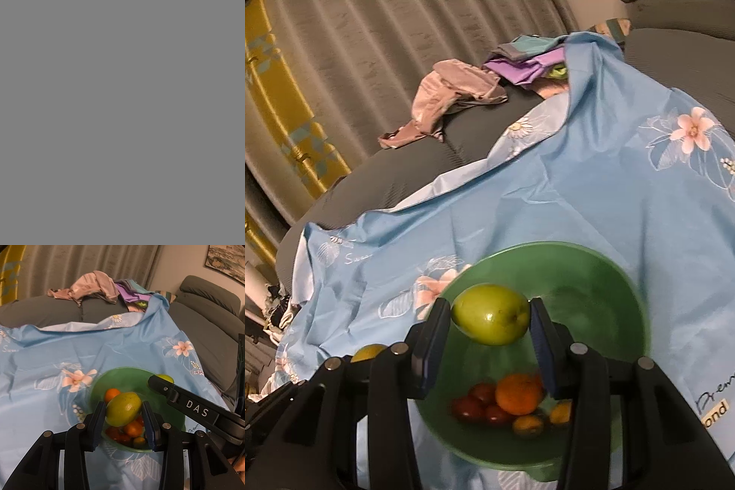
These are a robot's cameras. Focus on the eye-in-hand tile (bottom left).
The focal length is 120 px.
| the green bowl at [123, 377] depth | 293 millimetres. |
| the yellow-green fruit at [123, 409] camera range | 109 millimetres. |
| nearer item, the light blue cloth at [31, 386] vs the crumpled pinkish garment at [91, 286] | The light blue cloth. |
